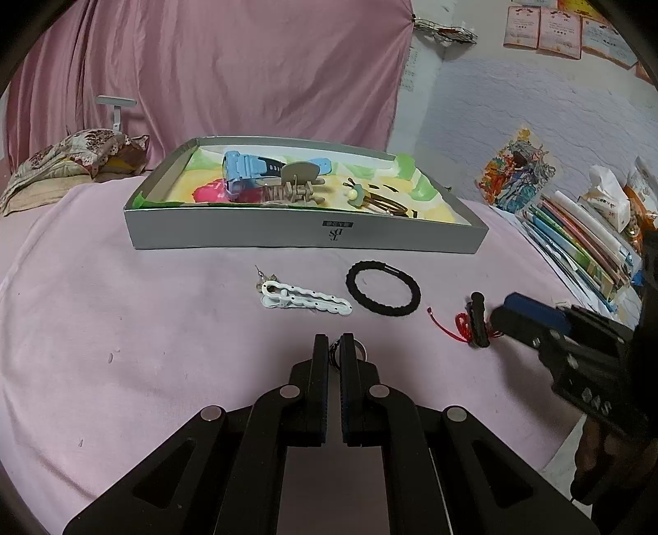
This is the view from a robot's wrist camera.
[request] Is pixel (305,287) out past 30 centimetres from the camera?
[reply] No.
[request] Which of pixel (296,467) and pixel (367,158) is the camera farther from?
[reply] Pixel (367,158).
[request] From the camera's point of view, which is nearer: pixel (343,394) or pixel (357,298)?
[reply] Pixel (343,394).
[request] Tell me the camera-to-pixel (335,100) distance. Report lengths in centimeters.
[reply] 101.4 centimetres.
